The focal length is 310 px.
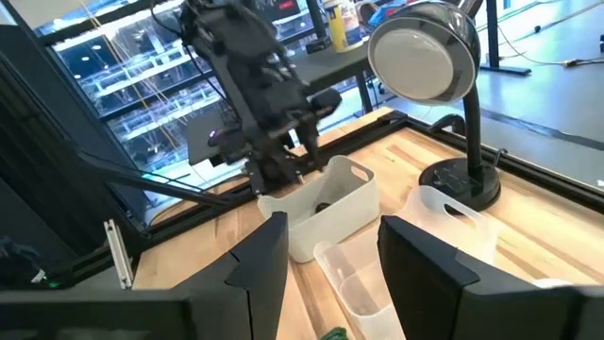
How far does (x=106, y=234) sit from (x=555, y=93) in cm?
311.4

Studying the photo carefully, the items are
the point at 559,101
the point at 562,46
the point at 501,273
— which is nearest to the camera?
the point at 501,273

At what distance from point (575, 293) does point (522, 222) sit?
19.08 inches

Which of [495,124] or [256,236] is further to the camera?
[495,124]

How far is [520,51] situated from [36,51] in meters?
4.777

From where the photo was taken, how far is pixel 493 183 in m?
0.480

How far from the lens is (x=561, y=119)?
213.5 centimetres

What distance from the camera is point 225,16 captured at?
40.8 cm

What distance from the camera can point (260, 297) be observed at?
6.8 cm

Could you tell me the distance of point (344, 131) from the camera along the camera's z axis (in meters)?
0.884

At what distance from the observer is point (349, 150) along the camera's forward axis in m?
0.783

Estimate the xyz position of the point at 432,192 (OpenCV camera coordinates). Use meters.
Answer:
(0.179, 0.032, 0.441)

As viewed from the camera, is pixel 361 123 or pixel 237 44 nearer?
pixel 237 44

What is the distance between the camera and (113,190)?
69.3 cm

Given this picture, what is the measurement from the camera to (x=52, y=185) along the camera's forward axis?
214.2cm

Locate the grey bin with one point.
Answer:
(323,207)

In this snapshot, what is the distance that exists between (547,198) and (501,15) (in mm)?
4274

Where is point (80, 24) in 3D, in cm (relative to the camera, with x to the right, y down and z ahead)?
(-226.3, -144.5, 300.4)
